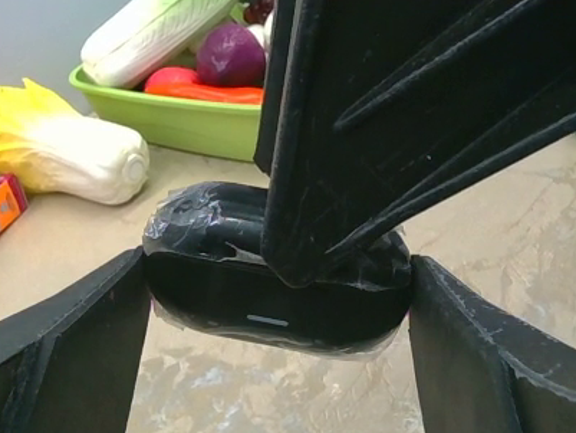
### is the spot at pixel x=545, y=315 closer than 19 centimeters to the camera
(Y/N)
N

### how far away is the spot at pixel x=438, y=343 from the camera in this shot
Roughly 11.9 centimeters

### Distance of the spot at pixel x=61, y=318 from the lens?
Roughly 10.1 centimeters

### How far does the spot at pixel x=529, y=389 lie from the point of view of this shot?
Roughly 7.4 centimeters

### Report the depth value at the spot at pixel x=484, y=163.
Roughly 10.4 centimeters

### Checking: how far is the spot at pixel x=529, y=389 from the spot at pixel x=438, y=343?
Roughly 4.6 centimeters

